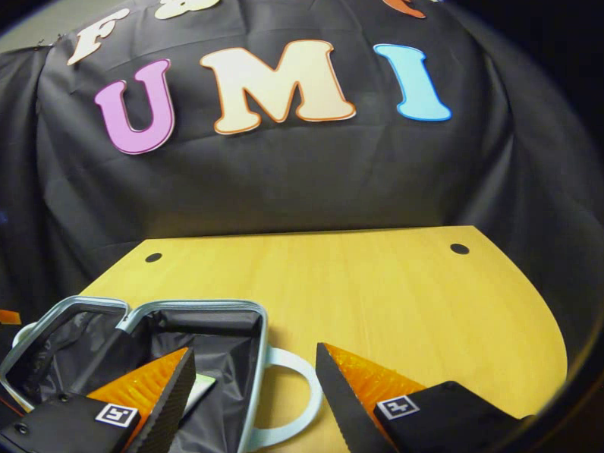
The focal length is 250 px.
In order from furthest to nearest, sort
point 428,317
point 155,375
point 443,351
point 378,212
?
point 378,212 > point 428,317 > point 443,351 > point 155,375

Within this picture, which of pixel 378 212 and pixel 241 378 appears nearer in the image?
pixel 241 378

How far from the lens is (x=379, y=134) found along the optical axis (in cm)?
60.3

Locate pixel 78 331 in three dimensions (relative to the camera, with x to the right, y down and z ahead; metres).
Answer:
(-0.404, 0.219, 0.262)

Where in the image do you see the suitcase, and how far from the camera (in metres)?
(251, 305), 0.326 metres

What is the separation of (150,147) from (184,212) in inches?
9.59

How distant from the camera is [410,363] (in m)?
0.29

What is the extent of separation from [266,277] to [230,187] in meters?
0.30

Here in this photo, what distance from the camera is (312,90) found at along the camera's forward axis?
54.9 cm

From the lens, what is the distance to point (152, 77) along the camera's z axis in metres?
0.46

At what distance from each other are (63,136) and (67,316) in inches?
27.52

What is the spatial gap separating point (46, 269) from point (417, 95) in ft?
4.57

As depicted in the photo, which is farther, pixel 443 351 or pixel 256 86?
pixel 256 86

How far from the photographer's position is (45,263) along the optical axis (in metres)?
0.48

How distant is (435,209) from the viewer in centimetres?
69.6

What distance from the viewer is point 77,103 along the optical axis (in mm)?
436

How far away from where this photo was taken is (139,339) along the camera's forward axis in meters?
0.28

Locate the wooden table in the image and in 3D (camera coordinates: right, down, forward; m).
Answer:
(387, 294), at (0.175, 0.146, 0.445)

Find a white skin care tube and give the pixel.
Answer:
(199, 383)

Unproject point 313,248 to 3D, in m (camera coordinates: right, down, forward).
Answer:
(0.032, 0.064, 0.627)
